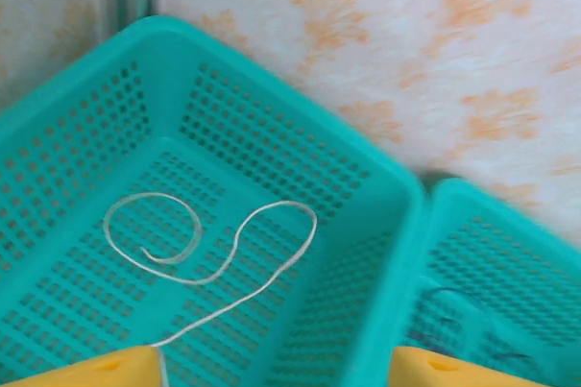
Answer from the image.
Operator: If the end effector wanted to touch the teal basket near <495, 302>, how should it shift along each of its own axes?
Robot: Right by 223 millimetres, down by 163 millimetres, forward by 240 millimetres.
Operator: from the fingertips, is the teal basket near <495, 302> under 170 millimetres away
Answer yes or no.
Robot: No.
